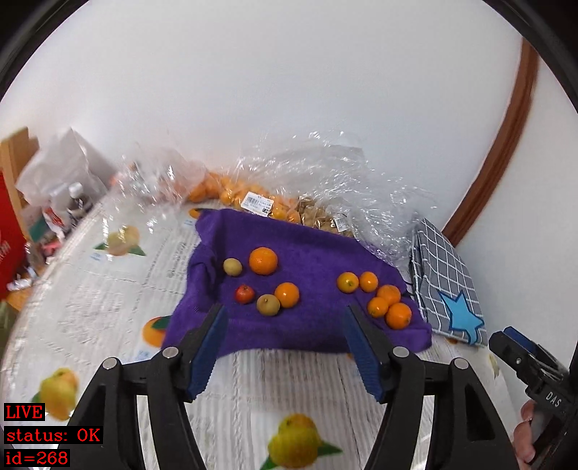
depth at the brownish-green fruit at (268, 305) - 0.26 m
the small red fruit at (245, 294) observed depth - 0.26 m
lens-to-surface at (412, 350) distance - 0.27 m
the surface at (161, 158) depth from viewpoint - 0.32 m
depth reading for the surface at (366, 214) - 0.44 m
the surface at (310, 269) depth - 0.36 m
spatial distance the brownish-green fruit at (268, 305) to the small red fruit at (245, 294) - 0.03 m
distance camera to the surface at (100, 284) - 0.21 m
